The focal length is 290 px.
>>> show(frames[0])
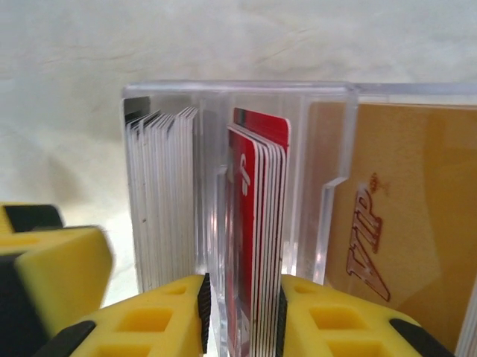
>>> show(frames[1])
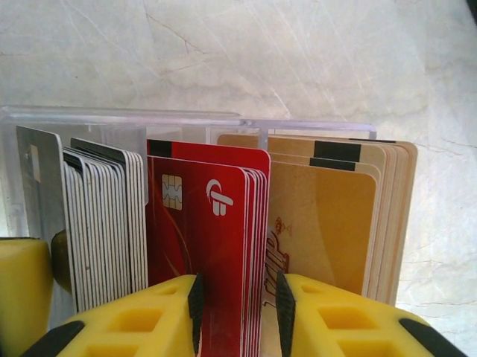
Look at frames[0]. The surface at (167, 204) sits 0.089 meters from the camera.
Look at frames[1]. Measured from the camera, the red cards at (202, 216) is 0.085 meters away.
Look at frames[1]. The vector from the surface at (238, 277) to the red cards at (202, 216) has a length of 0.020 meters.
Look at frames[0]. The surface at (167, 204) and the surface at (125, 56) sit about 0.082 meters from each other.
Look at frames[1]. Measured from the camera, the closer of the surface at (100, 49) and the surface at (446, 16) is the surface at (100, 49).
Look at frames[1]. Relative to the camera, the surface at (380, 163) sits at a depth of 0.075 meters.
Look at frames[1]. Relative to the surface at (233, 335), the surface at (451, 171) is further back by 0.105 meters.
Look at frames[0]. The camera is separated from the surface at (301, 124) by 0.123 meters.
